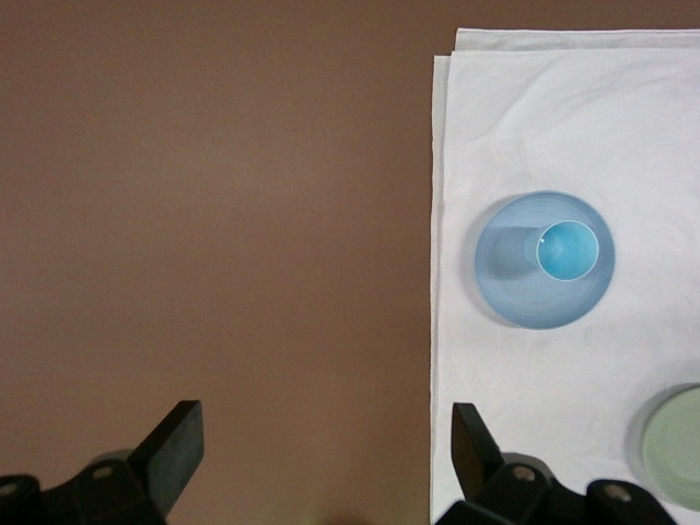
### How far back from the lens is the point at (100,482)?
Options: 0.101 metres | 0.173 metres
0.101 metres

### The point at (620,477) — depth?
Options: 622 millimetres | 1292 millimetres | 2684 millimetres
622 millimetres

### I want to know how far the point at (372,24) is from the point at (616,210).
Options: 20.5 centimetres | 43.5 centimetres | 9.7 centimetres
43.5 centimetres

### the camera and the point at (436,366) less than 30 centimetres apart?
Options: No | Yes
No

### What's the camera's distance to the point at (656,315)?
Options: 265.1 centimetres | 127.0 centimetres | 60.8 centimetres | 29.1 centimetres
60.8 centimetres

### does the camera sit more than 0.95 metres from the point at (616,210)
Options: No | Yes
No

